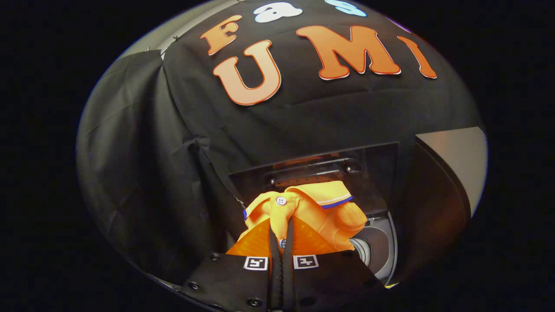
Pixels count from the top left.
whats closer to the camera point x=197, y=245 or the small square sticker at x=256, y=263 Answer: The small square sticker at x=256, y=263
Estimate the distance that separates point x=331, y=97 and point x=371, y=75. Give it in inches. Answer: About 8.4 in
